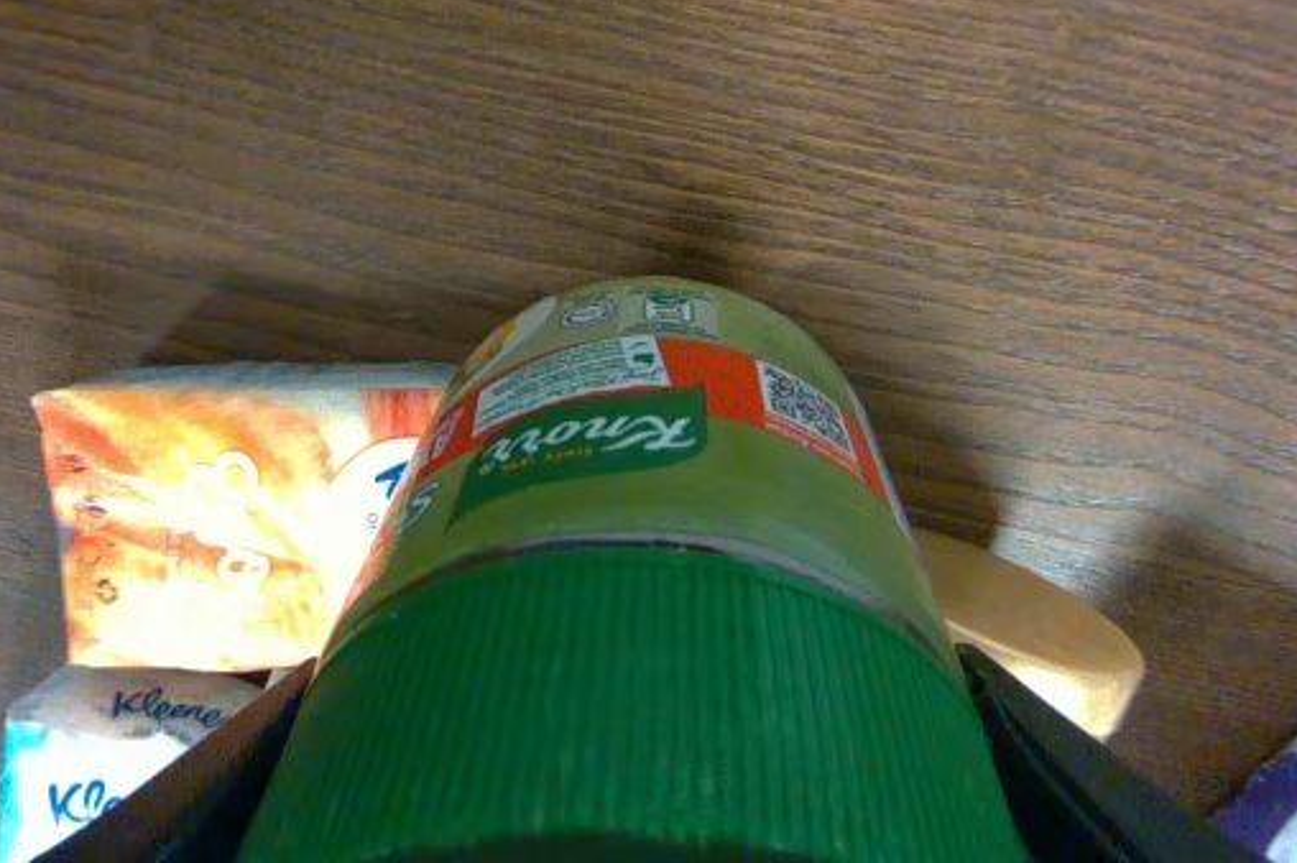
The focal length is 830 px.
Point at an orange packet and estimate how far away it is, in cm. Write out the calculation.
Location: (223, 465)
Edges: (242, 363), (242, 670)
Size in the image = 670 − 363 = 307 px
Real size ≈ 5.4 cm
Distance from the camera = focal length × real size / size in the image = 830 × 5.4 / 307 = 14.6 cm
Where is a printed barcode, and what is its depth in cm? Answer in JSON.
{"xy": [795, 402], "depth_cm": 9.1}
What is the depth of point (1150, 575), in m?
0.160
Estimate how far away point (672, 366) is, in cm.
8.9
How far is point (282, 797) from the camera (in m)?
0.061
